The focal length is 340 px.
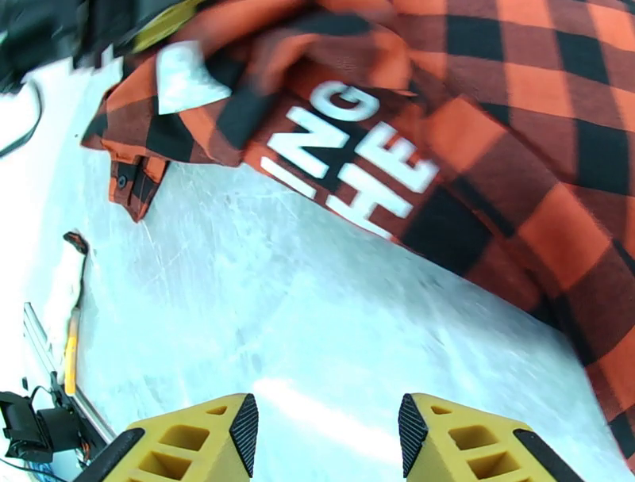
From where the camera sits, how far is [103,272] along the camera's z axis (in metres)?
0.288

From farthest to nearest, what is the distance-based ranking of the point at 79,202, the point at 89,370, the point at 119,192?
1. the point at 79,202
2. the point at 89,370
3. the point at 119,192

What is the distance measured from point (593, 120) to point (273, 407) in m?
0.267

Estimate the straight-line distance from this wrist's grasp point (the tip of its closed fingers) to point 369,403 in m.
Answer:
0.094

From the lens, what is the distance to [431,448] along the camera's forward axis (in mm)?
61

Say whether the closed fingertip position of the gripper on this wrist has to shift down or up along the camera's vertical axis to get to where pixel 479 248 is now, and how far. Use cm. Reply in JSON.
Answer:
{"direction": "up", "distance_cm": 4.6}

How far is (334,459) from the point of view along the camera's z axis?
0.174 m

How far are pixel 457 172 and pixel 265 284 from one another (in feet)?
0.427

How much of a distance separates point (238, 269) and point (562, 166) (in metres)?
0.208

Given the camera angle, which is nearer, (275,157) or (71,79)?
(275,157)

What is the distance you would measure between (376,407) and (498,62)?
0.719ft

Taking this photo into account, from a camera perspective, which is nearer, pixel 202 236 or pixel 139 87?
pixel 139 87

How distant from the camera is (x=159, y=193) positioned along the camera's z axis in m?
0.260

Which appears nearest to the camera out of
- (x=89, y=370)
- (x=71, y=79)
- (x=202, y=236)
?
(x=202, y=236)

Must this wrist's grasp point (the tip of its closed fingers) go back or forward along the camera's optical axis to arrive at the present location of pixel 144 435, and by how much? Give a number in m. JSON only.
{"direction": "back", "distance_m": 0.032}

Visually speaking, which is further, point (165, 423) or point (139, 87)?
point (139, 87)

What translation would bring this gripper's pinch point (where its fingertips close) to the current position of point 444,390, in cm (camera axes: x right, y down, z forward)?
(6.0, 2.9, 6.7)

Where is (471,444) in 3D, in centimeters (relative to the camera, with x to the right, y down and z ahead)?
(3.8, 5.2, 6.8)

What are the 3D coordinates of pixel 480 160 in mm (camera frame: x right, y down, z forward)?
(72, -38, 141)

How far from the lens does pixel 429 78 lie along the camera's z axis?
0.163 m

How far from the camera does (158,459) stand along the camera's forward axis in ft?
0.179

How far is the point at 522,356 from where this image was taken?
0.470ft

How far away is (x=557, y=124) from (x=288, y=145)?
0.154 meters

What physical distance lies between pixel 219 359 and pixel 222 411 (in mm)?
151

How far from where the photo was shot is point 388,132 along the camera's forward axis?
0.163 meters

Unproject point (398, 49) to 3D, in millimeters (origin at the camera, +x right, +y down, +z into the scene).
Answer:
(36, -97, 144)

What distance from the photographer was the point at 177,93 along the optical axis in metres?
0.174
